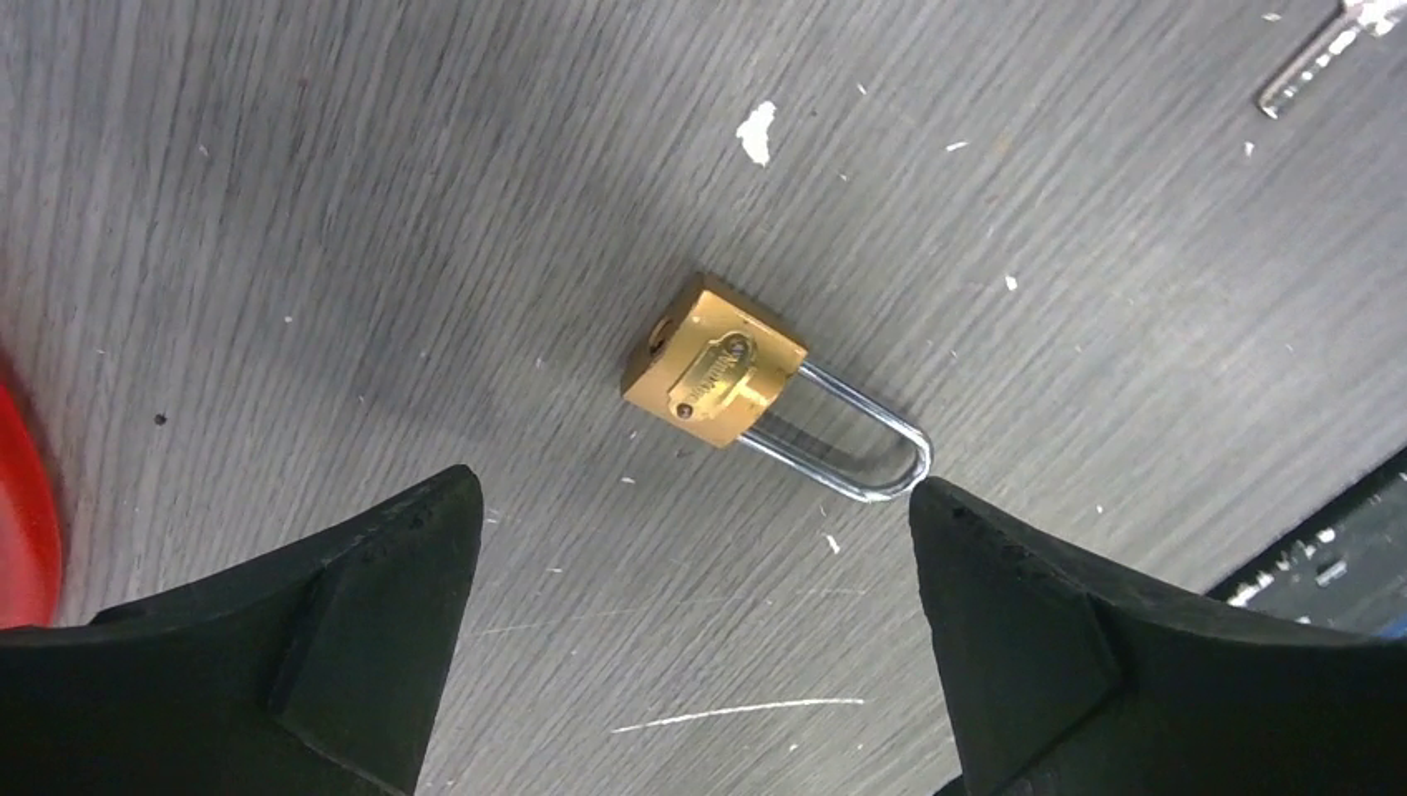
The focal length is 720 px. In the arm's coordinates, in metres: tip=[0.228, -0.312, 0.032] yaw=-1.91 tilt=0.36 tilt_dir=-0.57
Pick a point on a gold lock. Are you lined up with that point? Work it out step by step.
Gold lock: at (710, 368)
Spot straight below the gripper: (685, 441)
Error right in the image ~ 0.005 m
Error up in the image ~ 0.024 m
Image right, in the arm's axes = (cos(yaw), sin(yaw)) = (cos(-1.91), sin(-1.91)) = (-0.333, -0.943)
Image up, in the arm's axes = (-sin(yaw), cos(yaw)) = (0.943, -0.333)
Move = error right * image right + error up * image up = 0.005 * (-0.333, -0.943) + 0.024 * (0.943, -0.333) = (0.021, -0.013) m
New position = tip + move = (0.228, -0.312) + (0.021, -0.013) = (0.249, -0.325) m
Length of the move = sqrt(0.021**2 + (-0.013)**2) = 0.025 m
Lined up (within 0.02 m)? 0.025 >= 0.02, so no
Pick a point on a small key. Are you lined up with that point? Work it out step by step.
Small key: at (1281, 92)
Spot straight below the gripper: (685, 441)
Error right in the image ~ 0.112 m
Error up in the image ~ 0.074 m
Image right, in the arm's axes = (cos(yaw), sin(yaw)) = (cos(-1.91), sin(-1.91)) = (-0.333, -0.943)
Image up, in the arm's axes = (-sin(yaw), cos(yaw)) = (0.943, -0.333)
Move = error right * image right + error up * image up = 0.112 * (-0.333, -0.943) + 0.074 * (0.943, -0.333) = (0.032, -0.130) m
New position = tip + move = (0.228, -0.312) + (0.032, -0.130) = (0.260, -0.442) m
Length of the move = sqrt(0.032**2 + (-0.130)**2) = 0.134 m
Lined up (within 0.02 m)? 0.134 >= 0.02, so no
